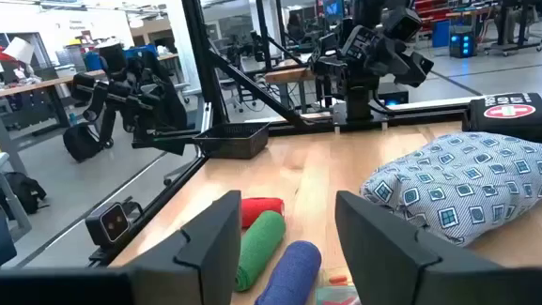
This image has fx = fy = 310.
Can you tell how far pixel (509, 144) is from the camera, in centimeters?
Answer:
I'd say 38.7 cm.
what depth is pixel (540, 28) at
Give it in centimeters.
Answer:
About 506.7 cm.
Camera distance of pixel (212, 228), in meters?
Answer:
Around 0.074 m.
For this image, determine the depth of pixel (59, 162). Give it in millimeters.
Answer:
The depth is 3985 mm.
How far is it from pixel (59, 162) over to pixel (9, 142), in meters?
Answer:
Somewhere around 1.097 m.
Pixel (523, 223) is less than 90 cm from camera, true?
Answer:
Yep.
